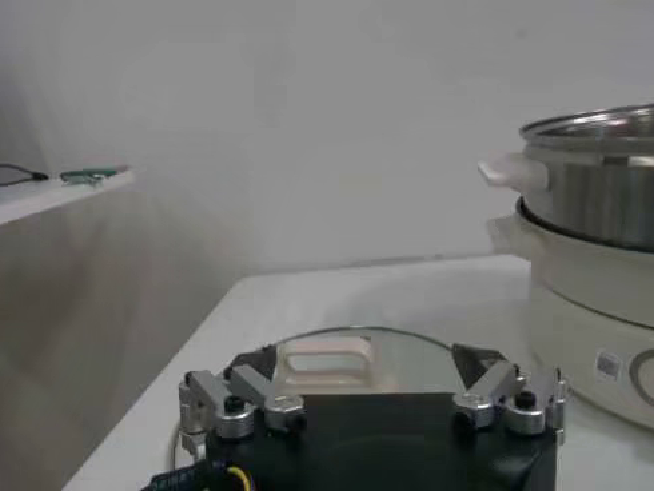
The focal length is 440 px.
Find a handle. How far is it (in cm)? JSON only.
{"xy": [518, 172], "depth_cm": 35.1}
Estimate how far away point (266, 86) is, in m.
0.673
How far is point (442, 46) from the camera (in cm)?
62.1
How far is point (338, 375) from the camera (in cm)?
38.2
